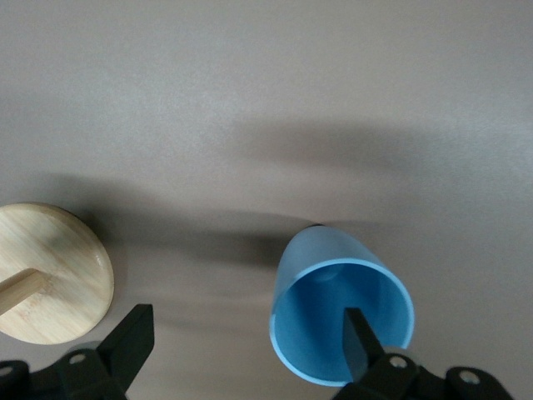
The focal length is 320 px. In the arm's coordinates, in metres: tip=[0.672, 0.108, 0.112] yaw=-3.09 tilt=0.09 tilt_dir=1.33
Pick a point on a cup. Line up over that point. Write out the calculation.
Cup: at (333, 275)
Where the gripper would land: (260, 252)
Error right in the image: about 0.063 m
Error up in the image: about -0.021 m
Image right, in the arm's axes = (cos(yaw), sin(yaw)) = (cos(-3.09), sin(-3.09)) = (-0.999, -0.052)
Image up, in the arm's axes = (-sin(yaw), cos(yaw)) = (0.052, -0.999)
Move = error right * image right + error up * image up = 0.063 * (-0.999, -0.052) + (-0.021) * (0.052, -0.999) = (-0.064, 0.018) m
Target = tip + move = (0.672, 0.108) + (-0.064, 0.018) = (0.608, 0.126) m
Length of the move = sqrt((-0.064)^2 + 0.018^2) = 0.066 m
Already lined up (within 0.02 m)? 0.066 >= 0.02, so no
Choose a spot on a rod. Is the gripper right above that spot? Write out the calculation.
Rod: at (20, 288)
Where the gripper would land: (260, 252)
Error right in the image: about -0.189 m
Error up in the image: about -0.016 m
Image right, in the arm's axes = (cos(yaw), sin(yaw)) = (cos(-3.09), sin(-3.09)) = (-0.999, -0.052)
Image up, in the arm's axes = (-sin(yaw), cos(yaw)) = (0.052, -0.999)
Move = error right * image right + error up * image up = -0.189 * (-0.999, -0.052) + (-0.016) * (0.052, -0.999) = (0.188, 0.026) m
Target = tip + move = (0.672, 0.108) + (0.188, 0.026) = (0.860, 0.134) m
Length of the move = sqrt(0.188^2 + 0.026^2) = 0.190 m
Lined up (within 0.02 m)? 0.190 >= 0.02, so no
